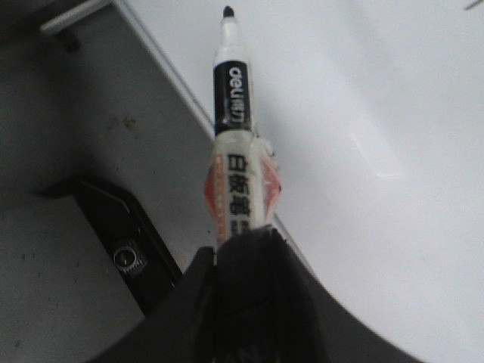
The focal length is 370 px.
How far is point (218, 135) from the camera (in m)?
0.131
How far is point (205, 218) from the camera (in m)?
1.039
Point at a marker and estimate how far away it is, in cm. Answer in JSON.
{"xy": [243, 184], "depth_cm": 12.3}
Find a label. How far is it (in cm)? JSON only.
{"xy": [231, 75], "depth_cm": 13.6}
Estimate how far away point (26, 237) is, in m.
0.632
